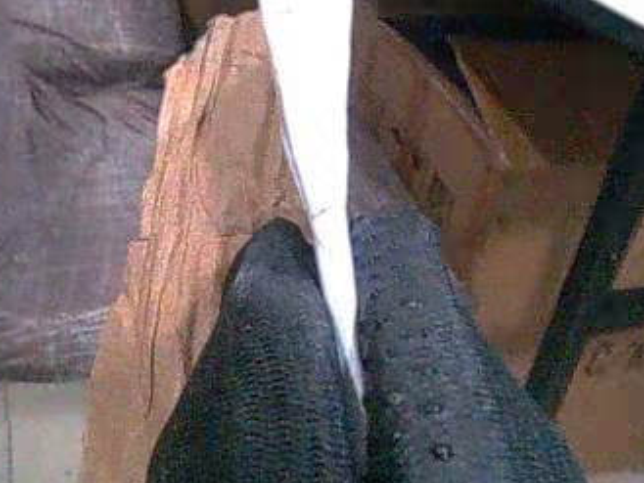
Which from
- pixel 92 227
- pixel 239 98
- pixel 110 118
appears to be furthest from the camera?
pixel 110 118

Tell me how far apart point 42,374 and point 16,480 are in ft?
1.360

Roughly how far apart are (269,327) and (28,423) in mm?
1076

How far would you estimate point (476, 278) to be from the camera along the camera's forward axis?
2.641 feet

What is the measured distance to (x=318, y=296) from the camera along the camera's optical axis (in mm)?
74

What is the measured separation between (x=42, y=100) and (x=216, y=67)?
0.820 m

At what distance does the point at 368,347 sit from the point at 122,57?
103.2 centimetres

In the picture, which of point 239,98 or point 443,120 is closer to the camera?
point 239,98

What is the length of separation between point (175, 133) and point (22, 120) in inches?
29.55

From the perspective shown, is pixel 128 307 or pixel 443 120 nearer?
pixel 128 307

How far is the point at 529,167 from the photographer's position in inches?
28.54

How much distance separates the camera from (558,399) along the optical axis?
0.682m

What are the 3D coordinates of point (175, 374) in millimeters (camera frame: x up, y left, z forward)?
(-22, 25, 133)

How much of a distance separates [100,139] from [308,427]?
0.838 meters

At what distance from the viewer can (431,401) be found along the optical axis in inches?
2.53

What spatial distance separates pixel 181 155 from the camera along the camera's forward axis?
142 mm

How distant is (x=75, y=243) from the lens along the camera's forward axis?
0.709 m

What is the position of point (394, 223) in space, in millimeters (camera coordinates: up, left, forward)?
(2, -7, 85)

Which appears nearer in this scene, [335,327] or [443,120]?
[335,327]

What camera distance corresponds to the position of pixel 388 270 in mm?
77

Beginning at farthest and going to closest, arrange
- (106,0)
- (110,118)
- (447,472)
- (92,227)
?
(106,0), (110,118), (92,227), (447,472)

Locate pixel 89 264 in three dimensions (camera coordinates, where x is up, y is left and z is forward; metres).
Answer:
(-0.021, 0.205, 0.689)

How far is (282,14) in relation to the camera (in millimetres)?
76
